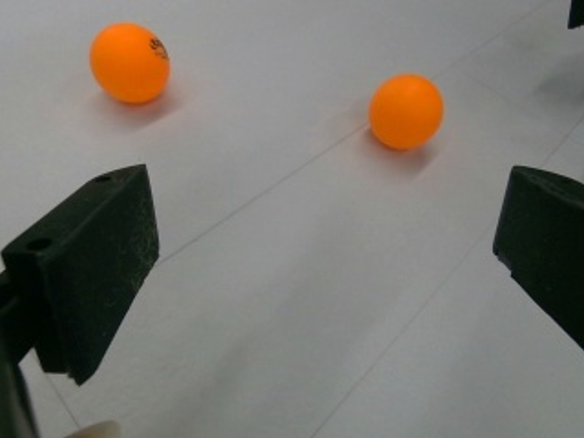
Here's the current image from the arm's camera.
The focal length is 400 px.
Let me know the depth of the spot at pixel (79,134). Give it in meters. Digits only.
0.208
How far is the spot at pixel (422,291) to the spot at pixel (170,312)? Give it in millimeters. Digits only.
110
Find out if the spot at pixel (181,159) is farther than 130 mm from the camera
Yes
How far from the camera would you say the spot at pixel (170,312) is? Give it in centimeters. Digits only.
16.0
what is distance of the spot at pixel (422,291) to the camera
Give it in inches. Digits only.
7.1
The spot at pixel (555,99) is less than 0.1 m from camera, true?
No
